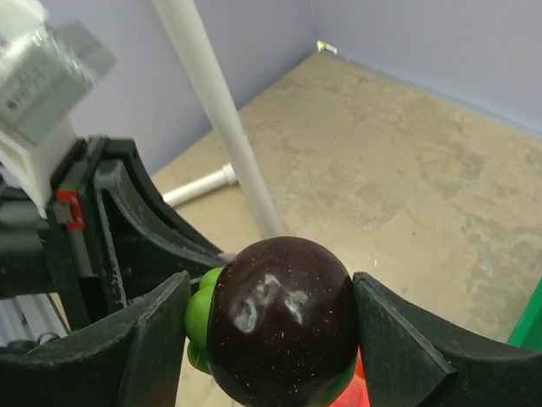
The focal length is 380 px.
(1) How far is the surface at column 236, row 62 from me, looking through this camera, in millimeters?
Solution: About 754 mm
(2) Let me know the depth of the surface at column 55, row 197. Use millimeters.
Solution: About 169 mm
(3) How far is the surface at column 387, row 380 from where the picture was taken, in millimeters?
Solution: About 101 mm
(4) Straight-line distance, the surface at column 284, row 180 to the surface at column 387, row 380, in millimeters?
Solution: About 546 mm
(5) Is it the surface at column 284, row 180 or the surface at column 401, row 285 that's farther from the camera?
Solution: The surface at column 284, row 180
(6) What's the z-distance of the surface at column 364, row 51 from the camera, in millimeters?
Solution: About 783 mm
